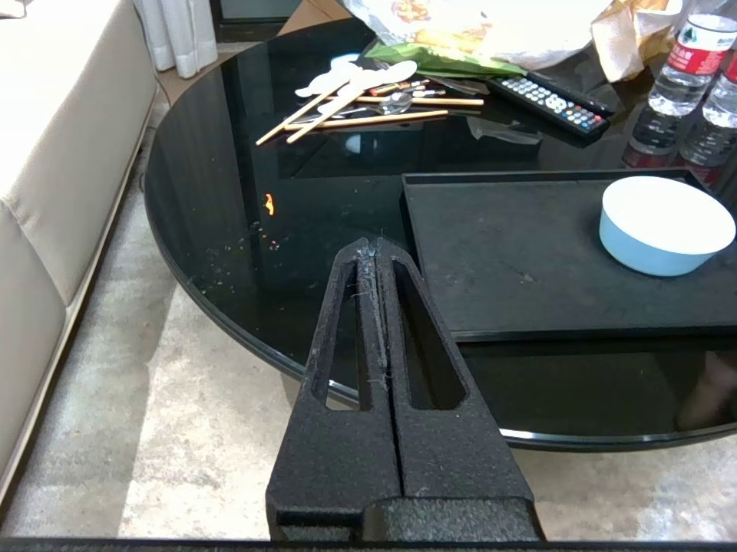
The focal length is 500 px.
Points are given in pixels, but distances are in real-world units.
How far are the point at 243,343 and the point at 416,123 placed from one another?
44.2cm

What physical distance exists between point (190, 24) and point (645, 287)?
2.13 meters

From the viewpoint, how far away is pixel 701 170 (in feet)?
2.20

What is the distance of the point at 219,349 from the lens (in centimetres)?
97.5

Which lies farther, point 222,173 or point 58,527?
point 58,527

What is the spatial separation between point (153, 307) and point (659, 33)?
3.349 feet

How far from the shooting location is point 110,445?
2.717 feet

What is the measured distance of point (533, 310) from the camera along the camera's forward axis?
1.555ft

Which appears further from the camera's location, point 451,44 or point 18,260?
point 451,44

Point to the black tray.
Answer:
(527, 261)

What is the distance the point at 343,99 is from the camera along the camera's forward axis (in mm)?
767

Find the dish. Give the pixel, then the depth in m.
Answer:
(666, 224), 0.516 m

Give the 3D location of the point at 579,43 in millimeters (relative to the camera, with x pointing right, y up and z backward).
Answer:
(336, 373, -831)

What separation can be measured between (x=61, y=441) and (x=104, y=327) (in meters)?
0.25

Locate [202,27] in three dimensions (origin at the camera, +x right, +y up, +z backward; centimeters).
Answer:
(-72.0, 108.2, -213.8)

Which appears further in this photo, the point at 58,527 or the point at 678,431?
the point at 58,527

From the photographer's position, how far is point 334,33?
96.4cm

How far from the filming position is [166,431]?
84.9cm

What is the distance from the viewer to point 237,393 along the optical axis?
90.6 cm
